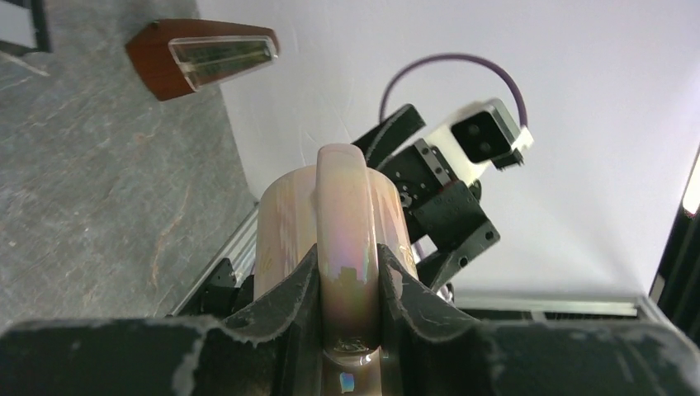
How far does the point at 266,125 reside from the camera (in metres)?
0.80

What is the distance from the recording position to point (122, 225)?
487 mm

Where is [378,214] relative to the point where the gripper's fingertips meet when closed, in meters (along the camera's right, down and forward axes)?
(0.013, -0.011, 0.028)

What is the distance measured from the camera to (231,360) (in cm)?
3.1

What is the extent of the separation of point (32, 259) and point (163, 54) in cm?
30.5

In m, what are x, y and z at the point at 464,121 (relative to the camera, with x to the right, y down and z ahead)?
(0.089, -0.063, 0.292)

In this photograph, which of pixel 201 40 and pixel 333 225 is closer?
pixel 333 225

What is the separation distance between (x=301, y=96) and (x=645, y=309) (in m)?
0.96

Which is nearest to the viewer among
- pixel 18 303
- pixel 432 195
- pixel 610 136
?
pixel 432 195

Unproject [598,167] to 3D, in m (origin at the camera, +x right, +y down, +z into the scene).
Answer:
(0.510, -0.068, 0.745)

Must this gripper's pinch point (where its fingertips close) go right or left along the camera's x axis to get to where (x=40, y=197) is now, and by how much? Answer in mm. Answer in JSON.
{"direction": "left", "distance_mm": 341}

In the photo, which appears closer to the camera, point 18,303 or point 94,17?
point 18,303

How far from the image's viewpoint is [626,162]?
28.90 inches

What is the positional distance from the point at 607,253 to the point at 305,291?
3.202ft

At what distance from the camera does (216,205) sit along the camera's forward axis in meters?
0.71

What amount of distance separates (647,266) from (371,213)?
101.3cm

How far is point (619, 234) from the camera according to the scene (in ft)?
2.67

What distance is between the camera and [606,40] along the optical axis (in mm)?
636

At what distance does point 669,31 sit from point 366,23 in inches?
20.93

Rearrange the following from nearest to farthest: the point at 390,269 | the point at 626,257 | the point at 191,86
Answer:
the point at 390,269, the point at 191,86, the point at 626,257

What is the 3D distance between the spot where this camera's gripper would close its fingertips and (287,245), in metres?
0.03

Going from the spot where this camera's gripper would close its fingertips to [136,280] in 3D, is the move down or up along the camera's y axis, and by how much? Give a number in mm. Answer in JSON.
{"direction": "down", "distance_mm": 98}

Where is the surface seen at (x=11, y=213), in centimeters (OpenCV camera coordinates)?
(-34.8, 1.4, 35.7)

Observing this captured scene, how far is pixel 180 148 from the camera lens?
1.998 feet

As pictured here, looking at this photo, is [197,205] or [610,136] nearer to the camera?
[197,205]

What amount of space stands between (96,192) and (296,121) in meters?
0.42

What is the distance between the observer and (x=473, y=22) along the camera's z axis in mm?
649
